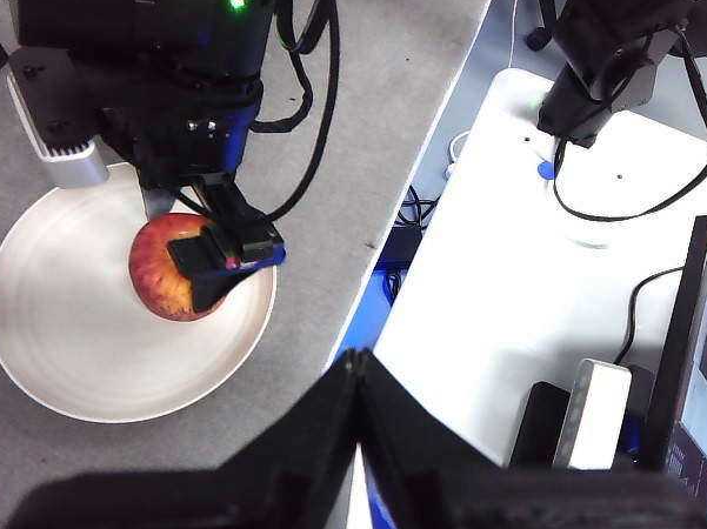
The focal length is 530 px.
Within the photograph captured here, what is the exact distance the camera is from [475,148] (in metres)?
0.492

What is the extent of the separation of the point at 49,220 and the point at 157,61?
0.239 metres

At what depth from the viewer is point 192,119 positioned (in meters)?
0.250

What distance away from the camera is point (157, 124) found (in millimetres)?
247

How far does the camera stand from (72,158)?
24.4 cm

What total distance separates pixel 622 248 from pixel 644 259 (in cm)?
2.0

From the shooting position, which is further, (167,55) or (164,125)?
(164,125)

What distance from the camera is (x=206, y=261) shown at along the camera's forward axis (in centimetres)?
30.5

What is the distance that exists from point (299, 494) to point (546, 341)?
40.1cm

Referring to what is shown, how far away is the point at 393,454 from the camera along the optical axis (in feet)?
0.272

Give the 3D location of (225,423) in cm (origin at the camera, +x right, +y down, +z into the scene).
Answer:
(-9.1, 11.4, 38.3)

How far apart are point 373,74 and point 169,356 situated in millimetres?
318

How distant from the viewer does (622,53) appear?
1.228 ft

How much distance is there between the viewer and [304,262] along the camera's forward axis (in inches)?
17.14

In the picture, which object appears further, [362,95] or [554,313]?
[362,95]

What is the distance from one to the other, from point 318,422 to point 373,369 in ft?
0.087

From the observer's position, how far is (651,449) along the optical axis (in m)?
0.289

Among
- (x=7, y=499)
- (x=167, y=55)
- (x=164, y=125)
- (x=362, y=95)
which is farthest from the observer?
(x=362, y=95)

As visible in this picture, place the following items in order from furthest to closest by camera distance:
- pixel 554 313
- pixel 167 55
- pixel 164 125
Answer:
pixel 554 313 > pixel 164 125 > pixel 167 55

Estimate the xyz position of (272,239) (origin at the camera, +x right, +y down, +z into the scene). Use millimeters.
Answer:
(-48, -15, 312)

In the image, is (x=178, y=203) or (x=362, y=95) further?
(x=362, y=95)

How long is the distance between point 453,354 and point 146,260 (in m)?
0.237

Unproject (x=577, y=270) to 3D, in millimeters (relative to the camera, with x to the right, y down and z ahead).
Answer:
(191, 5, 457)
